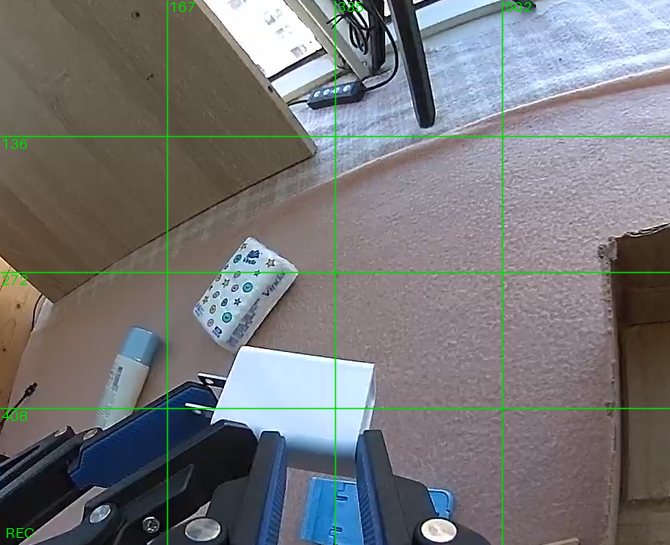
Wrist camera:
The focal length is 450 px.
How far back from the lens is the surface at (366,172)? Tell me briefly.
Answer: Approximately 34.5cm.
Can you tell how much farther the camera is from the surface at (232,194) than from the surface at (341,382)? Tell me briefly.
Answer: Something like 32.4cm.
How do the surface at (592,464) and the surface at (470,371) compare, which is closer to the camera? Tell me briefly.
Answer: the surface at (592,464)
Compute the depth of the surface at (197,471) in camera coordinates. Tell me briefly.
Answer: About 10.6cm.
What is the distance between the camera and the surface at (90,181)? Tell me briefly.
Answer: 45.9cm, roughly.
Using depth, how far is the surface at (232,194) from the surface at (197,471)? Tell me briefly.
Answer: It's about 38.1cm.
